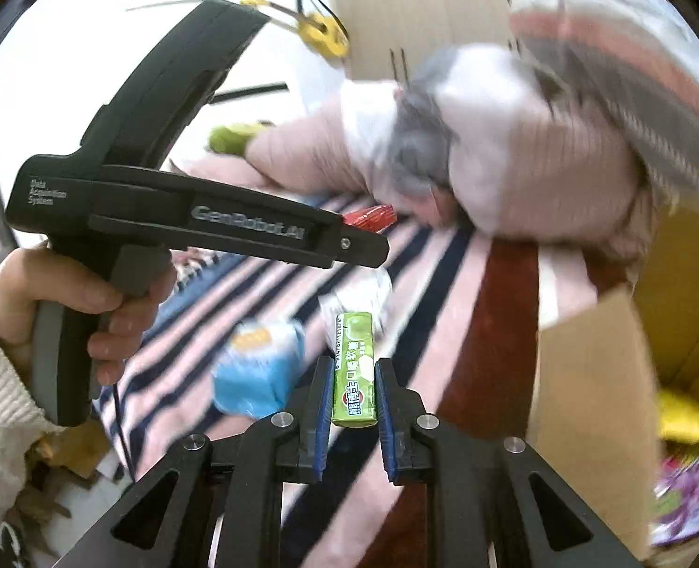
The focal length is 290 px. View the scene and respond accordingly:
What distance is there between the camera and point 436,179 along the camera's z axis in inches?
16.93

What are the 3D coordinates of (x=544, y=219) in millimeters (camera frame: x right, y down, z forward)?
(249, -84, 302)

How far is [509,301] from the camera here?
10.95 inches

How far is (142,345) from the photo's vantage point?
13.11 inches

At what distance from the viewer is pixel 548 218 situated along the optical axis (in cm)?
29.8

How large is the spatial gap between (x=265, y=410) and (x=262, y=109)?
4.457ft

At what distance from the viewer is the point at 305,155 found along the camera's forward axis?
63.6cm

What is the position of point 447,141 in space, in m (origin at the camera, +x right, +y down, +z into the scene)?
(0.150, -0.220, 0.387)

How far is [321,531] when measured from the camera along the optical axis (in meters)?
0.139

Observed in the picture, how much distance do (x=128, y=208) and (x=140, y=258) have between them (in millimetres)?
38

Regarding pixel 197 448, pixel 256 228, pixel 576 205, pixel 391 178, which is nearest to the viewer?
pixel 197 448

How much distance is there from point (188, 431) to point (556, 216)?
48.1 cm

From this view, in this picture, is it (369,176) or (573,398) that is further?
(369,176)

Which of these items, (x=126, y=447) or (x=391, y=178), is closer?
(x=126, y=447)

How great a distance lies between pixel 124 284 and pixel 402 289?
0.295m

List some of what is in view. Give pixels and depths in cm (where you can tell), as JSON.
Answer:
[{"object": "box", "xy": [590, 395]}, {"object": "green candy stick pack", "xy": [354, 372], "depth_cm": 11.3}, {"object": "white wrapped snack", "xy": [361, 297], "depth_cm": 25.7}]

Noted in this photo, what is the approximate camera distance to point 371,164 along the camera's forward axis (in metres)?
0.543

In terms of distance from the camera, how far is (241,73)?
99.6 cm
